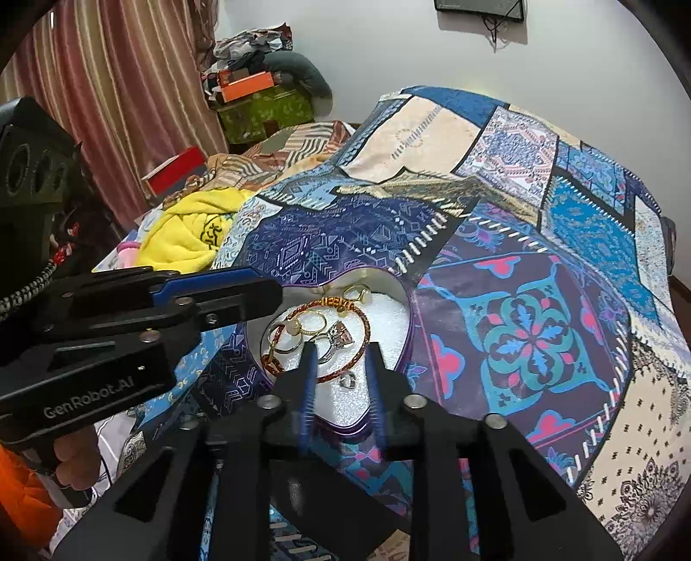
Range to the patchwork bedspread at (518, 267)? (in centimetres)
17.1
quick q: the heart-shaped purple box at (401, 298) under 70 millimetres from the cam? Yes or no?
No
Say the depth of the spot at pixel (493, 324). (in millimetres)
155
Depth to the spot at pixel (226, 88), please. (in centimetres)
103.0
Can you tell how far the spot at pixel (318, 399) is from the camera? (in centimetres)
12.6
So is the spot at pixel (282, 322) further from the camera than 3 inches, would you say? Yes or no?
Yes
